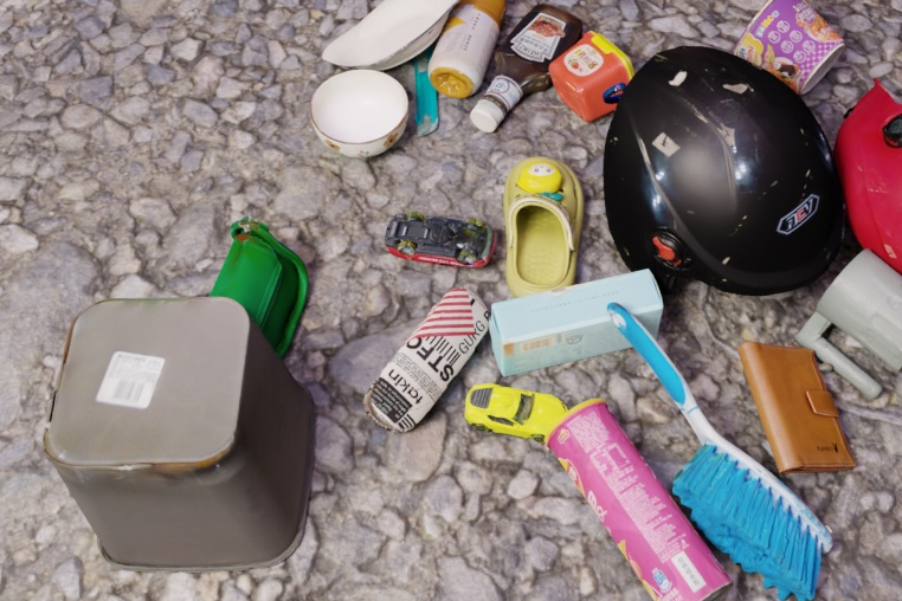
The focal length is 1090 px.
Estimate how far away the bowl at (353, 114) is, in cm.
127.1
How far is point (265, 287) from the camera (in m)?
1.07
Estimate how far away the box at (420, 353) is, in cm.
111.2
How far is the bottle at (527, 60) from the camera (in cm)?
133.6
